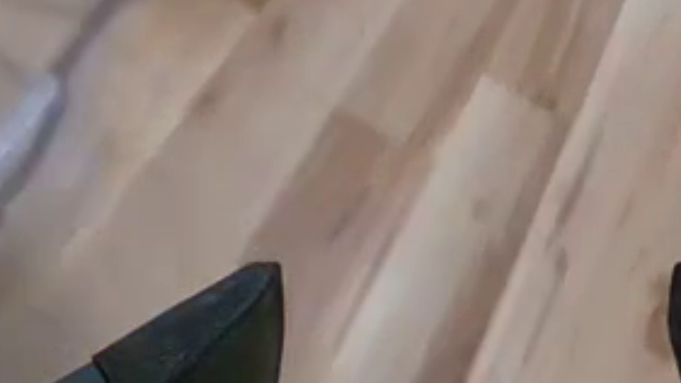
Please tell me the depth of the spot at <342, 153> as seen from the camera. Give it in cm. Around 29.0 cm.
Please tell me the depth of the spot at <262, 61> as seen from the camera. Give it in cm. Around 29.8 cm.
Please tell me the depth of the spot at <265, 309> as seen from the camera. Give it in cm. Around 9.7 cm.
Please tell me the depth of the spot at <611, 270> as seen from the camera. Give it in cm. Around 29.5 cm.
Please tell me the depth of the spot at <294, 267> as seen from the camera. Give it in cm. Around 27.0 cm.
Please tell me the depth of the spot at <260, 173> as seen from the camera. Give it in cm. Around 28.0 cm.
